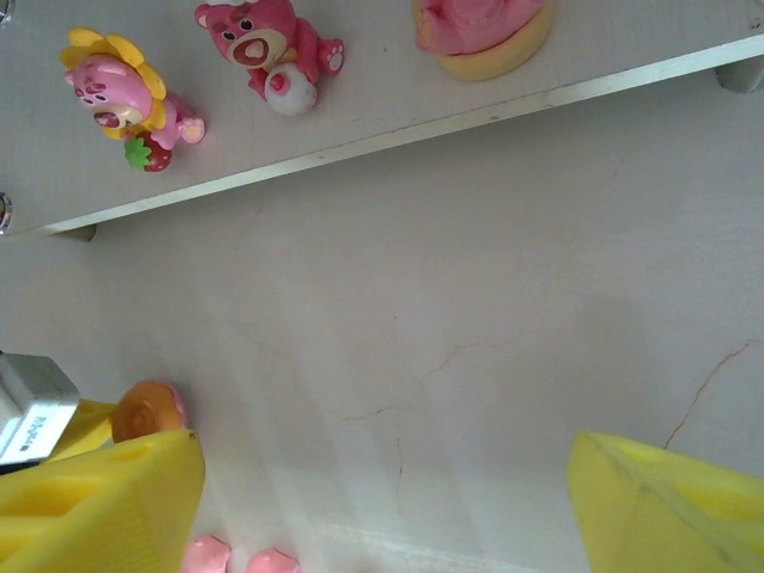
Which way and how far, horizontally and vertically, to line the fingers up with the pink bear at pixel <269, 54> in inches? 1.9 inches left; 2.8 inches up.
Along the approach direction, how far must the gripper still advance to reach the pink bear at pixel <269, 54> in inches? About 5.7 inches.
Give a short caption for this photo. Gripper view of toy figurines on a shelf
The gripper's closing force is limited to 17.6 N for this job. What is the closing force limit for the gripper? 17.6 N
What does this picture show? Two yellow gripper fingers reach over a pale, cracked surface, with small pink bear figurines on a raised shelf at the top and a few other small objects at the lower left.
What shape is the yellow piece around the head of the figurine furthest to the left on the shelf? It is shaped like a flower, with rounded petals.
